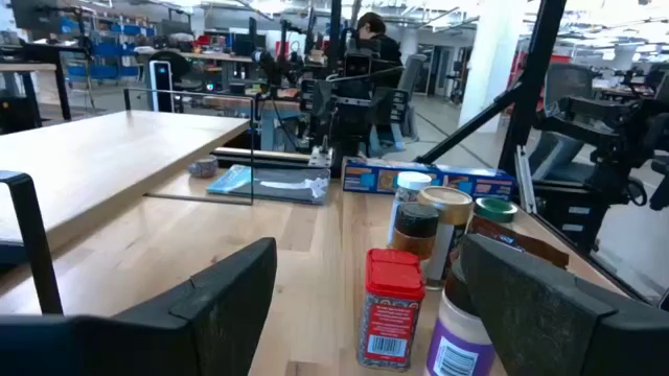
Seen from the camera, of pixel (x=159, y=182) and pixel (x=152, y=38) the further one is pixel (x=152, y=38).
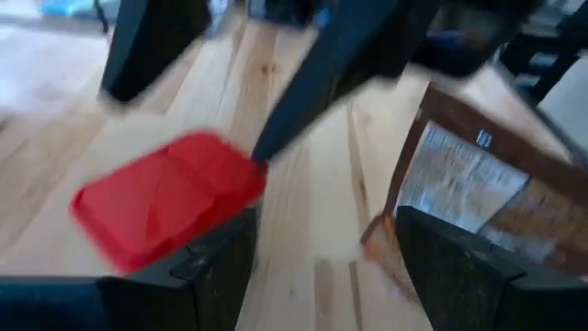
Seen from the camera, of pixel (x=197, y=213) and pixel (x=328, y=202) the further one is pixel (x=328, y=202).
